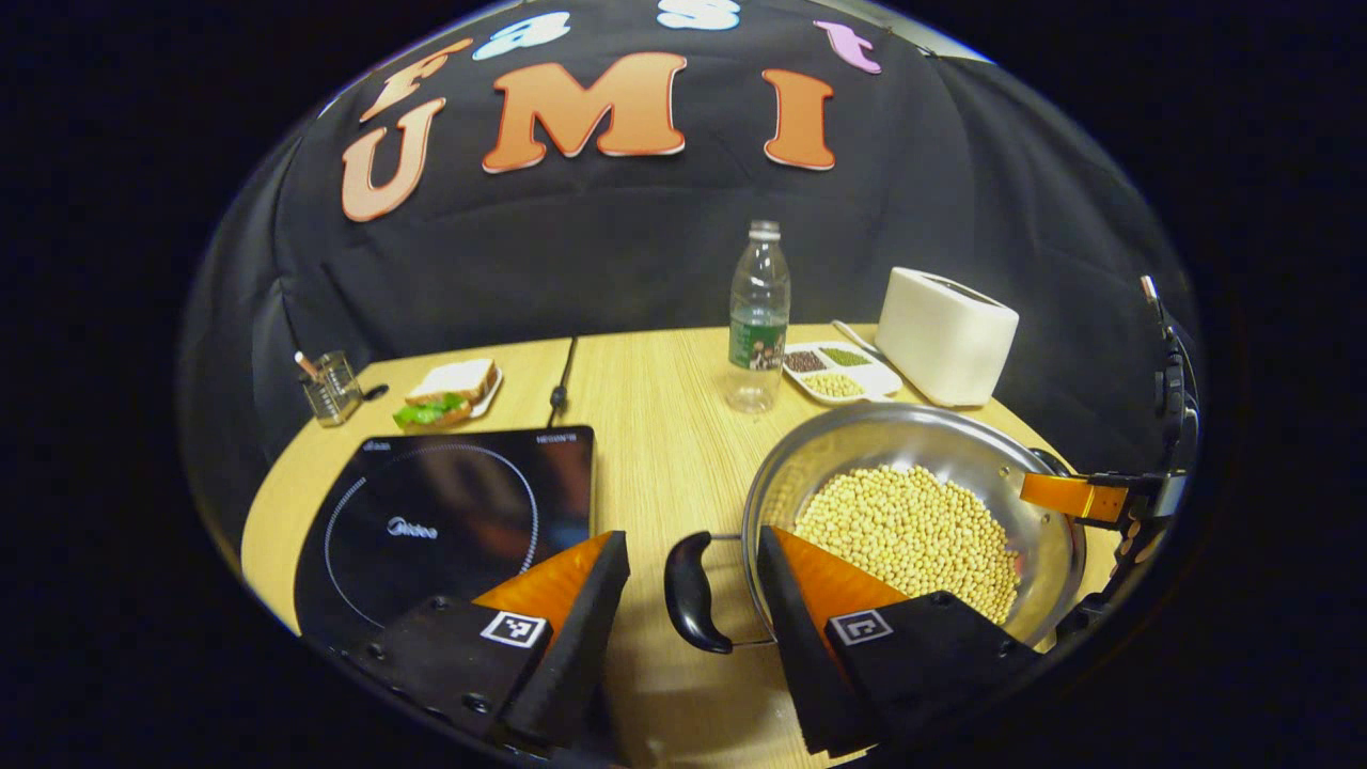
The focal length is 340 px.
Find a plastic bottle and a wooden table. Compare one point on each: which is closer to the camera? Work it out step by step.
Plastic bottle: at (758, 320), depth ≈ 32.9 cm
Wooden table: at (662, 427), depth ≈ 37.3 cm
Compare the depths: 32.9 < 37.3
Closer: plastic bottle
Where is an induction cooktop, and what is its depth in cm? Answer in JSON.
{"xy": [449, 523], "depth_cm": 18.6}
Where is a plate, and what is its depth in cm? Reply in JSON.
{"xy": [486, 401], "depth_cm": 40.7}
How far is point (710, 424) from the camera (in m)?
0.38
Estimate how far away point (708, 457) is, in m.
0.33
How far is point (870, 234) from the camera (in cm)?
56.6
